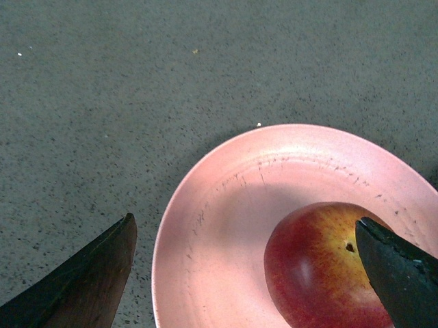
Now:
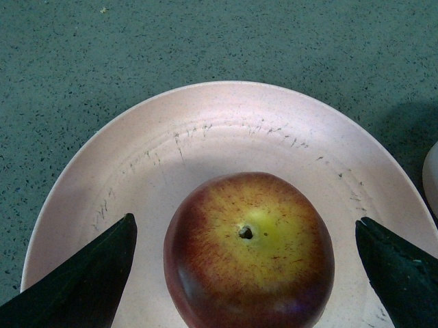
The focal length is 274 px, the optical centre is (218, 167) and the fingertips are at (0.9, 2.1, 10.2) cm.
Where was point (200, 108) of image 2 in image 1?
[282, 143]
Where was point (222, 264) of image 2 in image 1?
[337, 267]
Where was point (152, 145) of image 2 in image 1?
[240, 169]
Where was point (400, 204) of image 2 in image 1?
out of view
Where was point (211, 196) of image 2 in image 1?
[322, 217]
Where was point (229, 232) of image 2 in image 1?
[339, 245]
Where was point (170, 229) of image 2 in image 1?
[278, 239]
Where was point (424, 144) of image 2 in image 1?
out of view
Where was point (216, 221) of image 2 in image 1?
[329, 236]
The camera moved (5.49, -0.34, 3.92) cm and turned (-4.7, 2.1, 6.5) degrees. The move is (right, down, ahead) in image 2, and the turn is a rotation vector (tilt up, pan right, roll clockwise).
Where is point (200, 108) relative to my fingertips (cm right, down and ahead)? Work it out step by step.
Same point in image 1: (282, 143)
Lens distortion: small
With the camera's turn undone = (282, 143) rotated by (4.7, -2.1, -6.5) degrees = (268, 114)
Shift in x = 268 - 200 = 68 px
Pixels from centre = 268 - 218 = 50 px
Depth = (focal length * move right - pixels from centre * move ahead) / shift = (274 * 5.49 - 50 * 3.92) / 68 = (1504.26 - 196) / 68 = 1308.26 / 68 = 19.2 cm
Right of the camera = (x - centre x) * depth / focal length = (200 - 218) * 19.2 / 274 = -1.3 cm
Down from the camera = (y - centre y) * depth / focal length = (108 - 167) * 19.2 / 274 = -4.1 cm
Offset = (right, down, depth) - fingertips = (-1.3, -4.1, 19.2) - (0.9, 2.1, 10.2) = (-2.2, -6.2, 9.0) cm
Between the fingers? no
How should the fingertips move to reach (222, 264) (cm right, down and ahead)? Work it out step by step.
Same point in image 1: (337, 267)
Lens distortion: small
With the camera's turn undone = (337, 267) rotated by (4.7, -2.1, -6.5) degrees = (331, 228)
Shift in x = 331 - 222 = 109 px
Pixels from centre = 331 - 218 = 113 px
Depth = (focal length * move right - pixels from centre * move ahead) / shift = (274 * 5.49 - 113 * 3.92) / 109 = (1504.26 - 442.96) / 109 = 1061.3 / 109 = 9.7 cm
Right of the camera = (x - centre x) * depth / focal length = (222 - 218) * 9.7 / 274 = 0.1 cm
Down from the camera = (y - centre y) * depth / focal length = (264 - 167) * 9.7 / 274 = 3.4 cm
Offset = (right, down, depth) - fingertips = (0.1, 3.4, 9.7) - (0.9, 2.1, 10.2) = (-0.8, 1.3, -0.5) cm
Between the fingers? yes
